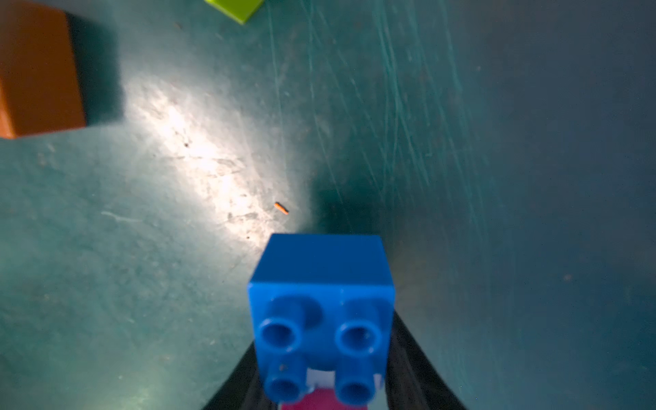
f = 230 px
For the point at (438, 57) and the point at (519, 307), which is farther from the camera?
The point at (519, 307)
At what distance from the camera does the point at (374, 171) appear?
Approximately 80 mm
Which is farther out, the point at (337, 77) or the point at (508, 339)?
The point at (508, 339)
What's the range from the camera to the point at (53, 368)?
Approximately 121 mm
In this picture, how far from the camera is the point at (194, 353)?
Approximately 114 mm
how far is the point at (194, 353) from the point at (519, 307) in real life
Approximately 152 mm
